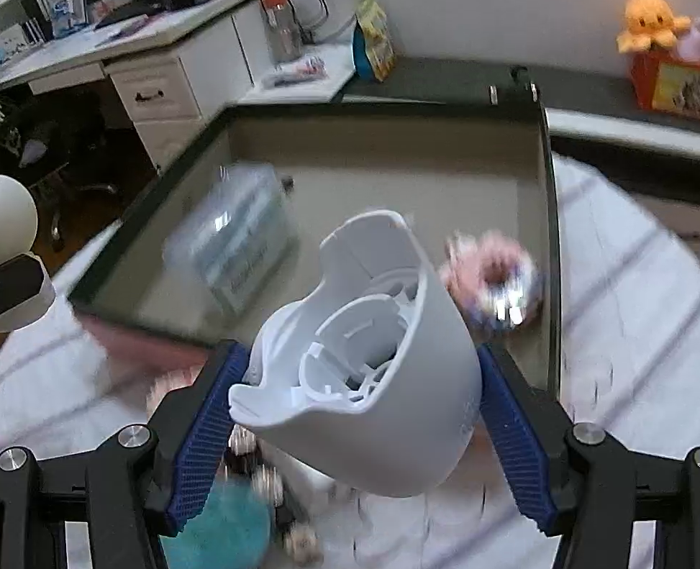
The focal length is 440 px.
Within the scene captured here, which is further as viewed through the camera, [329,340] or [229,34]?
[229,34]

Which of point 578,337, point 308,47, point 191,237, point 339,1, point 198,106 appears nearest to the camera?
point 578,337

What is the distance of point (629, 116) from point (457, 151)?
2.824ft

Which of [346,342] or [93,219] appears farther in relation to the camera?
[93,219]

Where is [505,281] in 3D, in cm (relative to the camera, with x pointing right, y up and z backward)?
(8.5, 0.0, -23.5)

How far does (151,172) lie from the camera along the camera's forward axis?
1.851 meters

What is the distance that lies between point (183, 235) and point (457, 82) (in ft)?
3.464

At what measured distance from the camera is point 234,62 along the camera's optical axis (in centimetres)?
113.6

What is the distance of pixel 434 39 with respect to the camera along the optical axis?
3.888ft

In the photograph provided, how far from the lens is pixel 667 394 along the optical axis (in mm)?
191

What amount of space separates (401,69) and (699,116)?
2.874ft

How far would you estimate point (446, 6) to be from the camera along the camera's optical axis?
1.091 meters

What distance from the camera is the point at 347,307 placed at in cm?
10.3

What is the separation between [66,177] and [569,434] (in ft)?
6.755

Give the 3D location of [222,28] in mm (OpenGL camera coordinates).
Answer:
(-361, 702, -1050)

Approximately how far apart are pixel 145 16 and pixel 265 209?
1324mm

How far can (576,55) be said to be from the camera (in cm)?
103.9

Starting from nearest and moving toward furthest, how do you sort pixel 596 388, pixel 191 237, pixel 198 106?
1. pixel 596 388
2. pixel 191 237
3. pixel 198 106

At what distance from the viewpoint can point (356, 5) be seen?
1.173 metres

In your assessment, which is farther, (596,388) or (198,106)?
(198,106)

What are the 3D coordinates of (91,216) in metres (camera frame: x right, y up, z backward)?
(-1.157, 0.278, -1.730)

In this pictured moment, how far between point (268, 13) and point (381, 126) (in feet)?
3.665

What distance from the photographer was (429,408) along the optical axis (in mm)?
87
